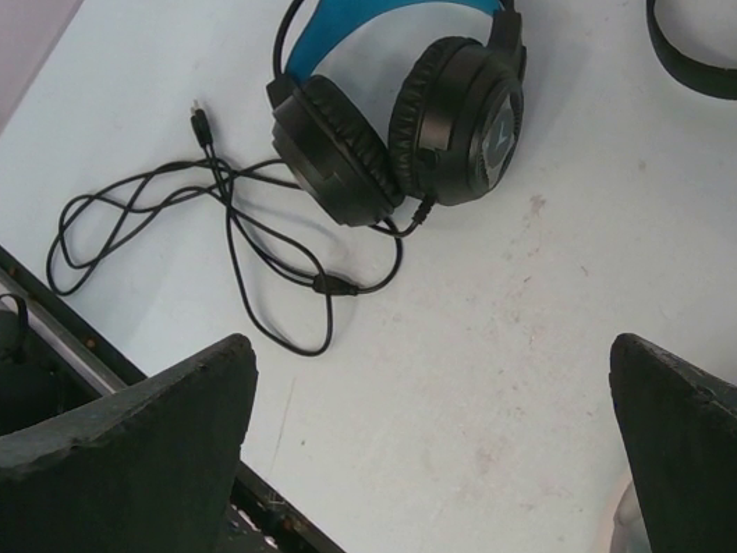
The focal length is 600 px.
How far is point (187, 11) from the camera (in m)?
0.54
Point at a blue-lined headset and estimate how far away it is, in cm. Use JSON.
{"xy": [459, 102], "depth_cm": 33.4}
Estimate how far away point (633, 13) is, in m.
0.41
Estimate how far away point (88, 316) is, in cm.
50.6
